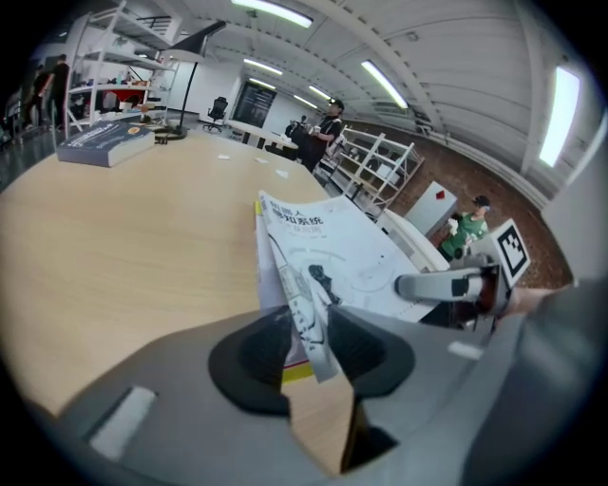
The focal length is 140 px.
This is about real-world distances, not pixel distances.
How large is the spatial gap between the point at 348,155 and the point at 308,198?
4629mm

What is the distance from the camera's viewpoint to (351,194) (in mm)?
3750

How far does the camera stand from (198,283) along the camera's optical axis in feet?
0.400

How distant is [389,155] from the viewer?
323.0 centimetres

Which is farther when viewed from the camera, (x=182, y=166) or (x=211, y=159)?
(x=211, y=159)

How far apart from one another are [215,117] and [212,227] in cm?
572.3

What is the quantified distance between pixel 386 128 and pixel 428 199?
9.513 feet

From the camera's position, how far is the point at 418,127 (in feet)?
7.314

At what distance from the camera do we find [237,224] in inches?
8.21

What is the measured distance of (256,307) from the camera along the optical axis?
0.134m

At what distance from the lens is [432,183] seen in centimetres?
189.7

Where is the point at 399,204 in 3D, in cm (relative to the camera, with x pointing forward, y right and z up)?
(297.2, 218.7, 77.7)

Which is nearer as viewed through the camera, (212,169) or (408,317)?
(408,317)

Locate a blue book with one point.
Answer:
(104, 140)

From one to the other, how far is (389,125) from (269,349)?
16.664 ft

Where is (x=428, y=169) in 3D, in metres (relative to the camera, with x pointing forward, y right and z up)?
(2.381, 2.676, 1.489)

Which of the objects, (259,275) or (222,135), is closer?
(259,275)

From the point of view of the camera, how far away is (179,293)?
0.344 ft
